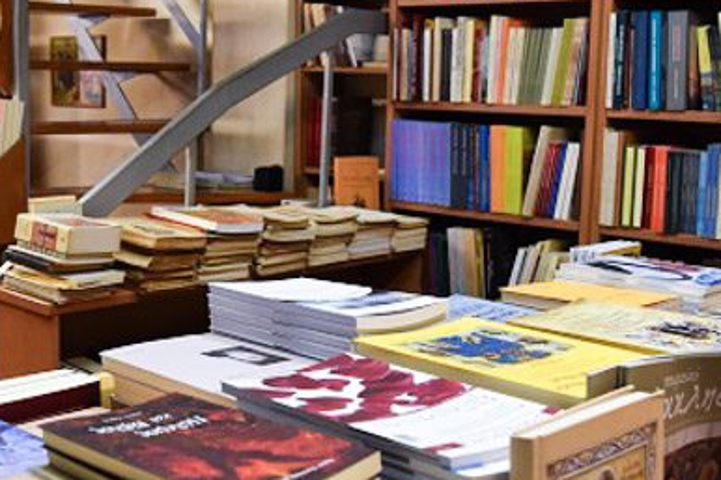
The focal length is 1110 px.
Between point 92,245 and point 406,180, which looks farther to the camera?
point 406,180

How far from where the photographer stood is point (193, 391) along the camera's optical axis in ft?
4.73

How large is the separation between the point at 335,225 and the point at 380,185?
964 millimetres

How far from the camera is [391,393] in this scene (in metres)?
1.28

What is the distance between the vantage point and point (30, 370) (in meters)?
2.61

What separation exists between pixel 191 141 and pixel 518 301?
62.8 inches

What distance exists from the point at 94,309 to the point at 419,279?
1202mm

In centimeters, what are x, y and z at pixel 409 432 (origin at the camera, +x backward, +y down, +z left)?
(-113, 20, -5)

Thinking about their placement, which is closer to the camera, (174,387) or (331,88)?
(174,387)

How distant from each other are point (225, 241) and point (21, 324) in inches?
20.9

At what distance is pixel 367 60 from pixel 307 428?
3153 mm

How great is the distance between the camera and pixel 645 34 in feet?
10.8

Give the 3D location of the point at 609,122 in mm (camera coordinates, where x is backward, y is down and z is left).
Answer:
(-3452, -359, -757)

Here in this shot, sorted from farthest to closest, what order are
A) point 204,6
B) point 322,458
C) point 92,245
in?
point 204,6
point 92,245
point 322,458

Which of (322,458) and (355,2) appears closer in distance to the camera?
(322,458)

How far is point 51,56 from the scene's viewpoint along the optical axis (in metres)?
5.54

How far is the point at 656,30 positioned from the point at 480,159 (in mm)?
717

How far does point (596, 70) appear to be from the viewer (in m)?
3.40

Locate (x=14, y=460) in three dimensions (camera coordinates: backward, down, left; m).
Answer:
(-1.16, 0.24, 0.37)

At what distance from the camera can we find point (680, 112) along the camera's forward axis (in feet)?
10.6

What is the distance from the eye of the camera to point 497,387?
134cm

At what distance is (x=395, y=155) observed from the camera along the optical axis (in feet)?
12.9

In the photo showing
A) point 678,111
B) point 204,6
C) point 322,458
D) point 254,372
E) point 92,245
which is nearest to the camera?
point 322,458
